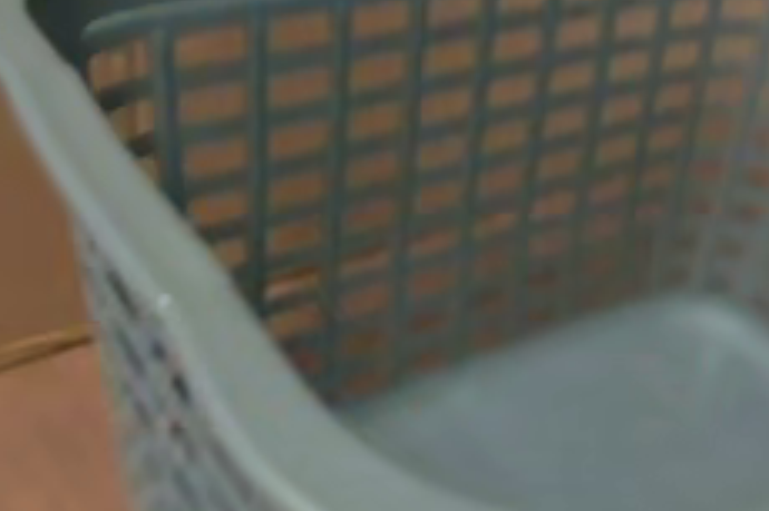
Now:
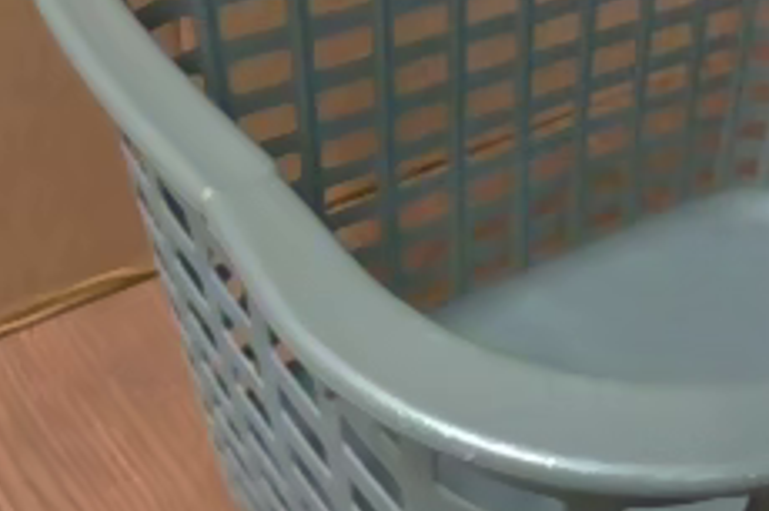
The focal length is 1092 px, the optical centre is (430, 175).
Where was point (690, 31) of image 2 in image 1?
[633, 143]
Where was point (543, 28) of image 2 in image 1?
[492, 132]
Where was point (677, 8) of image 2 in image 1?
[621, 120]
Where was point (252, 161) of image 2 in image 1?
[209, 273]
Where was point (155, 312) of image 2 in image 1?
[87, 381]
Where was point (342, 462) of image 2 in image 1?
out of view
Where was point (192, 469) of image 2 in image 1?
out of view
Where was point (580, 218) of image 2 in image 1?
[514, 315]
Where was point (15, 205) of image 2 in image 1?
out of view
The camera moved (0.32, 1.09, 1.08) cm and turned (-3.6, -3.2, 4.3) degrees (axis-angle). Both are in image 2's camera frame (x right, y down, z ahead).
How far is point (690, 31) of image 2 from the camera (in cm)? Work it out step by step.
In image 1: (633, 143)
Lens distortion: small
With the camera's turn undone = (633, 143) rotated by (3.6, 3.2, -4.3) degrees = (692, 56)
Parallax in y = 56 − 31 = 25 px
Pixels from centre = 56 − 175 = -119 px
Depth = (focal length × move down − pixels from centre × move ahead) / parallax = (1092 × 1.09 − (-119) × 1.08) / 25 = (1190.28 − (-128.52)) / 25 = 1318.8 / 25 = 52.8 cm
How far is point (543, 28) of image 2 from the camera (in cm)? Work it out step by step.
In image 1: (492, 132)
Lens distortion: small
With the camera's turn undone = (492, 132) rotated by (3.6, 3.2, -4.3) degrees = (548, 56)
Parallax in y = 56 − 28 = 28 px
Pixels from centre = 56 − 175 = -119 px
Depth = (focal length × move down − pixels from centre × move ahead) / parallax = (1092 × 1.09 − (-119) × 1.08) / 28 = (1190.28 − (-128.52)) / 28 = 1318.8 / 28 = 47.1 cm
